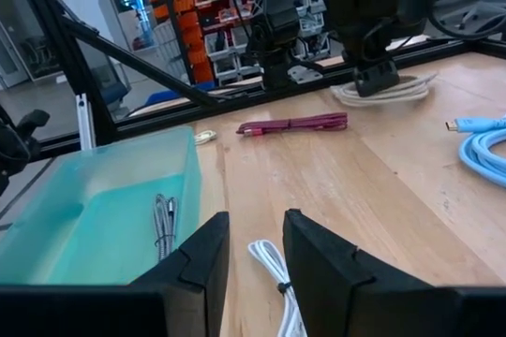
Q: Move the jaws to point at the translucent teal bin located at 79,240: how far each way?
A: 18.8 centimetres left, then 15.3 centimetres down
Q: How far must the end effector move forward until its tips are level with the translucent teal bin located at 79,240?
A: 21.6 centimetres
